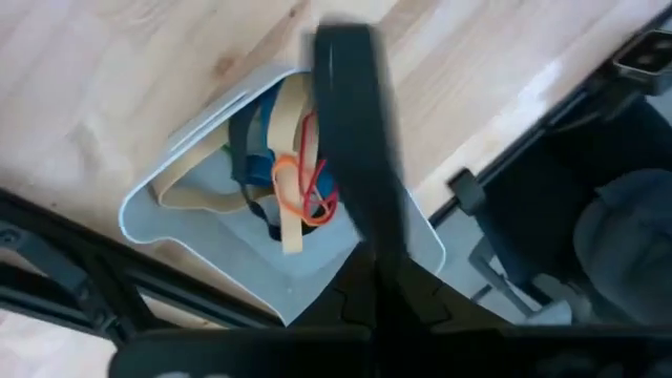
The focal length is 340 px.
Query: Say whether the spot at pixel (169,21) is located less than 15 inches from the camera that shot this. Return a boolean.
Result: true
Query: Say whether the spot at pixel (518,60) is located less than 22 inches from the camera that shot this. Return a boolean.
Result: true
Query: Say whether the spot at pixel (222,86) is located less than 20 inches from the camera that shot this. Return a boolean.
Result: true
Query: Say whether the spot at pixel (638,95) is located less than 20 inches from the camera that shot this. Return a boolean.
Result: true
